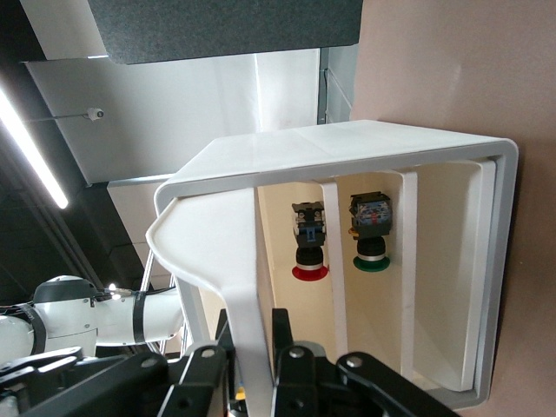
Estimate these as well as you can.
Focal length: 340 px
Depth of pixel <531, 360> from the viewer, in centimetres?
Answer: 28.8cm
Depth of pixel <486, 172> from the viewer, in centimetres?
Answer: 27.9cm
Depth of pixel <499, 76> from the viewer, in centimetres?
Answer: 29.1cm
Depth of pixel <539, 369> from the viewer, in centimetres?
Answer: 28.1cm
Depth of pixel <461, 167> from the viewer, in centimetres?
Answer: 30.5cm
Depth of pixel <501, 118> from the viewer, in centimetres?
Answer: 29.4cm
